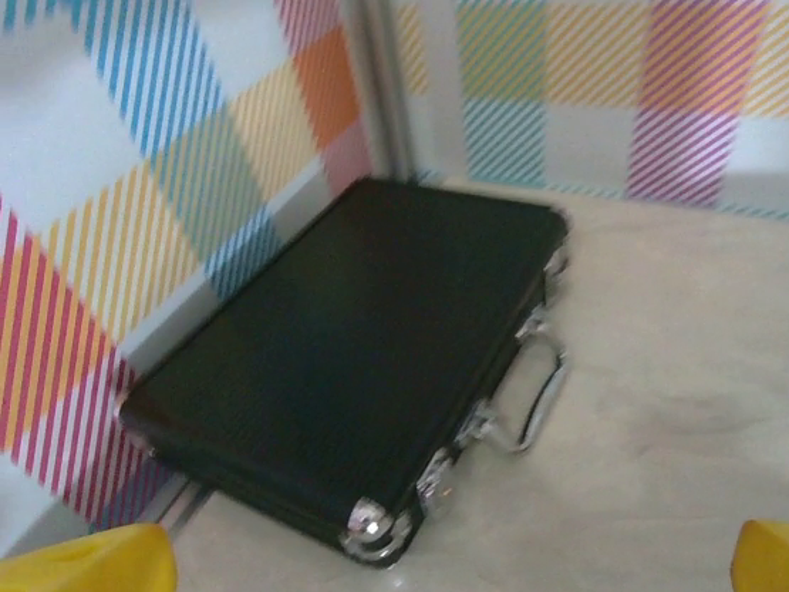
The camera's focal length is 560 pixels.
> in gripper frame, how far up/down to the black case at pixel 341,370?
Down 9.3 centimeters.
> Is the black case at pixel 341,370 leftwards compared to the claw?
Yes.
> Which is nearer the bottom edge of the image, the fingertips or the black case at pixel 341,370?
The fingertips.
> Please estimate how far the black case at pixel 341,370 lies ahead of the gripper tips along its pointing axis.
Approximately 23.3 centimeters.
